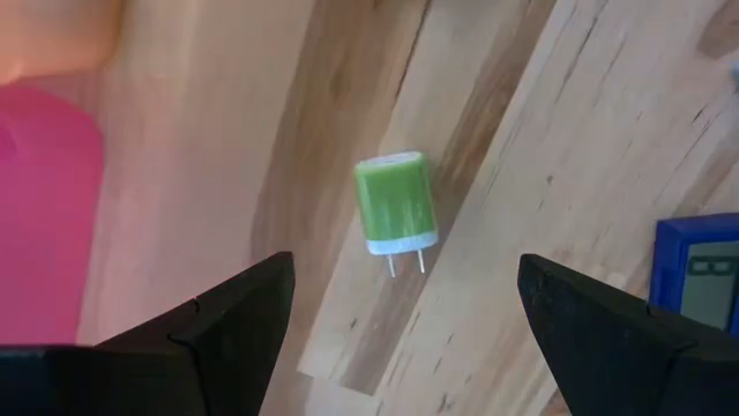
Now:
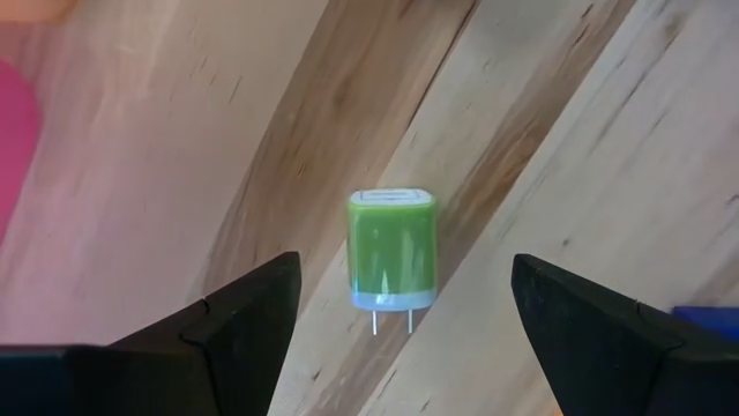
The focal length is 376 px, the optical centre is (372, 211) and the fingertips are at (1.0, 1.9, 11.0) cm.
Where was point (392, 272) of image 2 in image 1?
[397, 220]
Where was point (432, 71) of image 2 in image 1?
[409, 48]
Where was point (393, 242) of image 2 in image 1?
[394, 196]
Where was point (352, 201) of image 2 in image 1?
[357, 169]
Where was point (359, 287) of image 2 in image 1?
[373, 236]
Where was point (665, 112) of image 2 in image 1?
[621, 48]
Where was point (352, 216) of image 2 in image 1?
[359, 180]
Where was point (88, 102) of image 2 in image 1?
[136, 125]
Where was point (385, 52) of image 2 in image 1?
[366, 40]
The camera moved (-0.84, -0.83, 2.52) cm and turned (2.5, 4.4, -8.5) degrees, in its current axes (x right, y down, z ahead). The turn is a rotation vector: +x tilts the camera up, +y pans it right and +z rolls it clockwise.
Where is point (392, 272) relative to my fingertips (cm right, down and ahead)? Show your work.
Match in image 1: (397, 220)
Lens distortion: small
Corrected for the turn = (397, 220) rotated by (-2.5, -4.4, 8.5) degrees = (365, 238)
Disparity in y = 238 - 272 = -34 px
Pixels from centre = 238 - 211 = 27 px
Depth = (focal length * move down - pixels from centre * move ahead) / disparity = (376 * (-0.83) - 27 * 2.52) / (-34) = (-312.08 - 68.04) / (-34) = -380.12 / (-34) = 11.2 cm
Right of the camera = (x - centre x) * depth / focal length = (392 - 372) * 11.2 / 376 = 0.6 cm
Down from the camera = (y - centre y) * depth / focal length = (272 - 211) * 11.2 / 376 = 1.8 cm
From the fingertips = (right, down, depth) - fingertips = (0.6, 1.8, 11.2) - (1.0, 1.9, 11.0) = (-0.4, -0.1, 0.2) cm
Is that point where the fingertips would close? yes
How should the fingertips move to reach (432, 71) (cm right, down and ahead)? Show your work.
Match in image 1: (409, 48)
Lens distortion: small
Corrected for the turn = (409, 48) rotated by (-2.5, -4.4, 8.5) degrees = (402, 73)
Disparity in x = 402 - 432 = -30 px
Pixels from centre = 402 - 372 = 30 px
Depth = (focal length * move right - pixels from centre * move ahead) / disparity = (376 * (-0.84) - 30 * 2.52) / (-30) = (-315.84 - 75.6) / (-30) = -391.44 / (-30) = 13.0 cm
Right of the camera = (x - centre x) * depth / focal length = (432 - 372) * 13.0 / 376 = 2.1 cm
Down from the camera = (y - centre y) * depth / focal length = (71 - 211) * 13.0 / 376 = -4.8 cm
From the fingertips = (right, down, depth) - fingertips = (2.1, -4.8, 13.0) - (1.0, 1.9, 11.0) = (1.1, -6.7, 2.0) cm
Is that point where the fingertips would close? no
